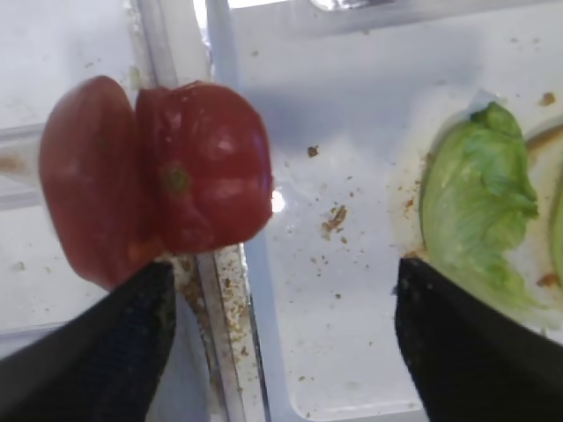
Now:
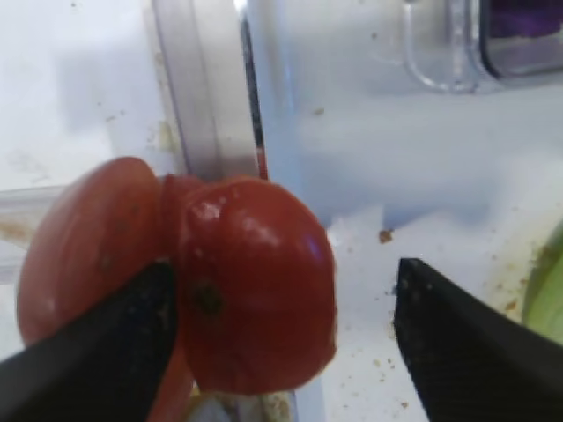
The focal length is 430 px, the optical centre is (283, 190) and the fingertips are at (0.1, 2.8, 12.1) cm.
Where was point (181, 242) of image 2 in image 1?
[156, 133]
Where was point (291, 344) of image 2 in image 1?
[239, 205]
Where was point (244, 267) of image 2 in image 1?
[203, 147]
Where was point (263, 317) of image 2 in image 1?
[219, 185]
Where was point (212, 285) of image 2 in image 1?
[179, 166]
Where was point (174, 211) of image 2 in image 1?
[148, 110]
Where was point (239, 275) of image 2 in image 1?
[200, 154]
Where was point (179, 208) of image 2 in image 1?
[152, 107]
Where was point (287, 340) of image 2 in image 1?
[236, 201]
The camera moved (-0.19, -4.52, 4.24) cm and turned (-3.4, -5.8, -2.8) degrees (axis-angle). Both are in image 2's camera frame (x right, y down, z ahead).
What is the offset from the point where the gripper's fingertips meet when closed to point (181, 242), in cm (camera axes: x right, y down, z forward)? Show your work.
Match in image 1: (156, 133)
Lens distortion: small
With the camera's turn undone = (156, 133) rotated by (3.4, 5.8, 2.8) degrees = (205, 103)
Shift in y = 103 - 242 = -139 px
Pixels from centre = 103 - 190 = -87 px
Depth = (focal length * move down - pixels from centre * move ahead) / shift = (430 * (-4.52) - (-87) * 4.24) / (-139) = (-1943.6 - (-368.88)) / (-139) = -1574.72 / (-139) = 11.3 cm
Right of the camera = (x - centre x) * depth / focal length = (181 - 283) * 11.3 / 430 = -2.7 cm
Down from the camera = (y - centre y) * depth / focal length = (242 - 190) * 11.3 / 430 = 1.4 cm
From the fingertips = (right, down, depth) - fingertips = (-2.7, 1.4, 11.3) - (0.1, 2.8, 12.1) = (-2.8, -1.4, -0.8) cm
Would closing now pinch that exact spot? maybe
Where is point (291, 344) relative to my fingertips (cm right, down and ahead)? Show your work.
Match in image 1: (239, 205)
Lens distortion: small
With the camera's turn undone = (239, 205) rotated by (3.4, 5.8, 2.8) degrees = (283, 178)
Shift in y = 178 - 344 = -166 px
Pixels from centre = 178 - 190 = -12 px
Depth = (focal length * move down - pixels from centre * move ahead) / shift = (430 * (-4.52) - (-12) * 4.24) / (-166) = (-1943.6 - (-50.88)) / (-166) = -1892.72 / (-166) = 11.4 cm
Right of the camera = (x - centre x) * depth / focal length = (291 - 283) * 11.4 / 430 = 0.2 cm
Down from the camera = (y - centre y) * depth / focal length = (344 - 190) * 11.4 / 430 = 4.1 cm
From the fingertips = (right, down, depth) - fingertips = (0.2, 4.1, 11.4) - (0.1, 2.8, 12.1) = (0.1, 1.3, -0.7) cm
Would closing now pinch that exact spot? yes
